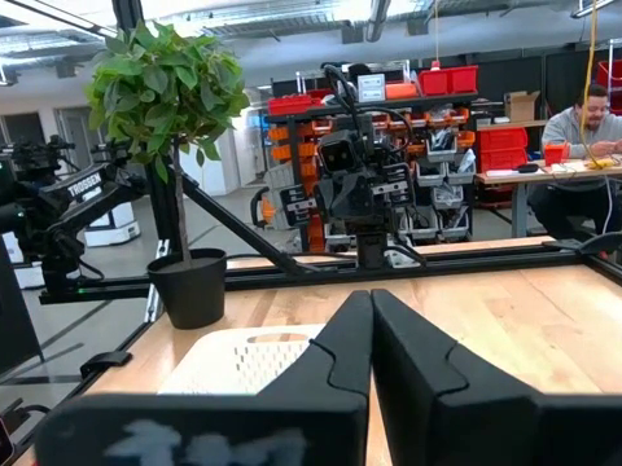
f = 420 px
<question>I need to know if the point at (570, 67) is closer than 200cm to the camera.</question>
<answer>nope</answer>
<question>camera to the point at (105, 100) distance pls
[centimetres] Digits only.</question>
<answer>49.8</answer>
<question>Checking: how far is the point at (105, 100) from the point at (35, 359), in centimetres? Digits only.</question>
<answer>217.5</answer>
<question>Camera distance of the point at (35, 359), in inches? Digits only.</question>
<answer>85.2</answer>
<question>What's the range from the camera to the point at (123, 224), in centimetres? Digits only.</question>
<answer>373.8</answer>
